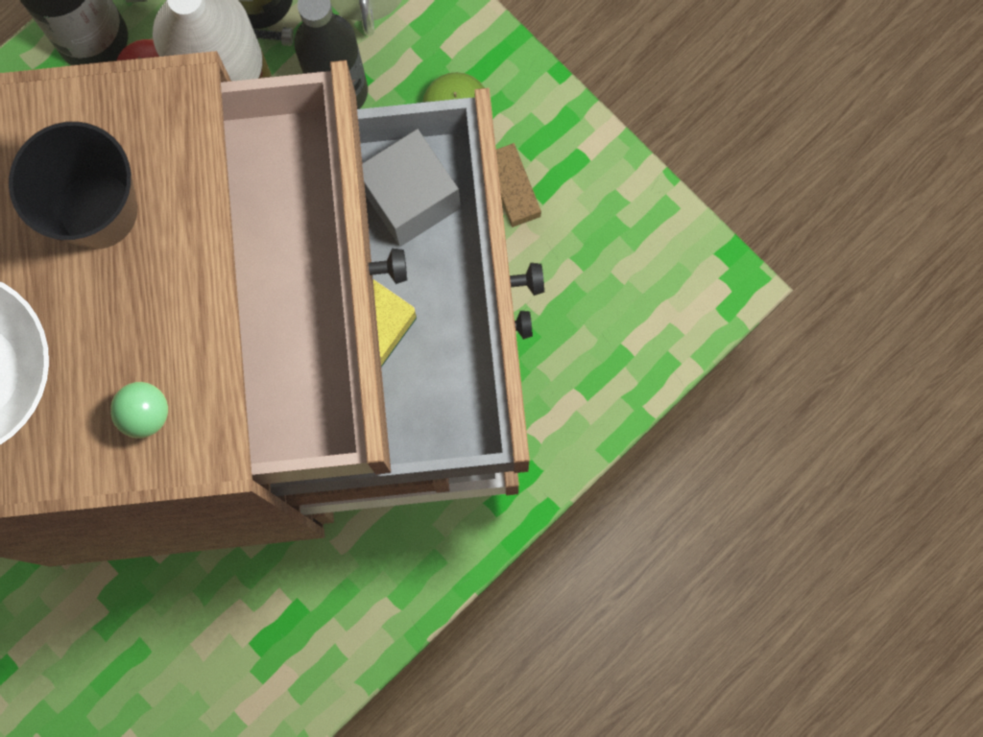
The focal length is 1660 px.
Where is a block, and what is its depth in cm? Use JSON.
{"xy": [410, 187], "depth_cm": 135.1}
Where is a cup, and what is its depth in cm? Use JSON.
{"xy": [74, 185], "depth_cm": 122.2}
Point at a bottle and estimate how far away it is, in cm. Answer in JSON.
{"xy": [328, 44], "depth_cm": 156.3}
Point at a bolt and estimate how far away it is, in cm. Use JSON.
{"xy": [277, 35], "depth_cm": 173.4}
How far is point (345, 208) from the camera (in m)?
1.232
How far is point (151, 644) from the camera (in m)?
1.641
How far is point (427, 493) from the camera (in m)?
1.492
